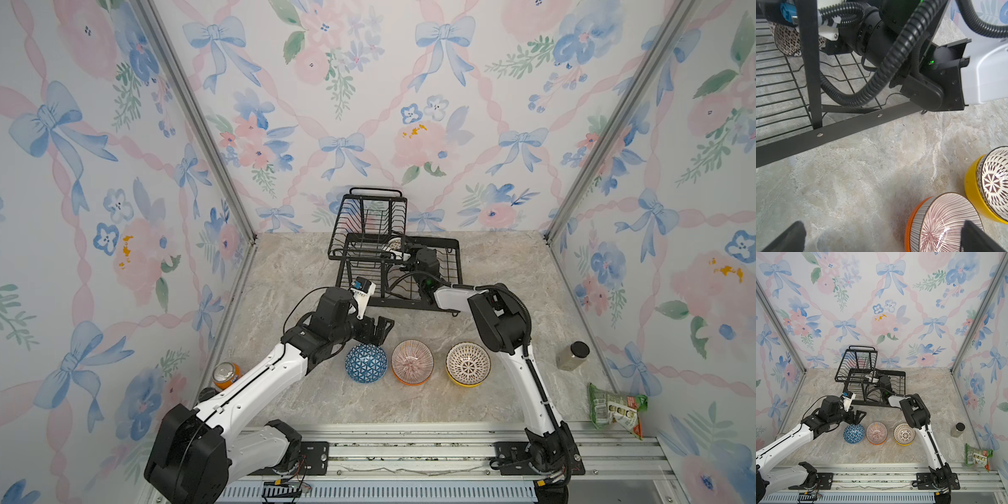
In the gripper's camera frame, the direction toward the pink-striped bowl located at (x=943, y=235) is down.
Getting the TCP in line with the orange bowl located at (x=908, y=235) takes 3.3 cm to the right and 10.9 cm down.
In the left-right direction, the yellow bowl located at (x=971, y=181) is displaced from the claw by 15.4 cm to the right.
Depth-wise, along the approach, the orange bowl located at (x=908, y=235) lies in front of the fingers by 6.8 cm.
Compared with the jaws, the pink-striped bowl located at (x=943, y=235) is off to the right.
Along the tool axis, the pink-striped bowl located at (x=943, y=235) sits beyond the tool tip by 9.2 cm.
